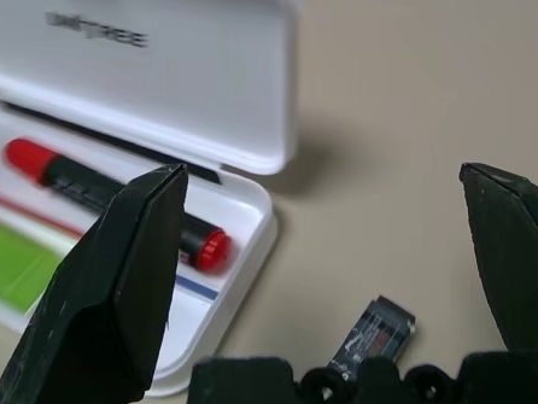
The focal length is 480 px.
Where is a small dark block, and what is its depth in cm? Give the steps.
Pixel: (373, 337)
Endpoints: (353, 328), (396, 359)
Size in the image = √((396 - 353)² + (359 - 328)²) = 53 px
Real size ≈ 1.6 cm
Distance = focal length × real size / size in the image = 480 × 1.6 / 53 = 14.5 cm
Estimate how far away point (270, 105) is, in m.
0.173
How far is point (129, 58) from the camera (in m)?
0.199
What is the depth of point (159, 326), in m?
0.098
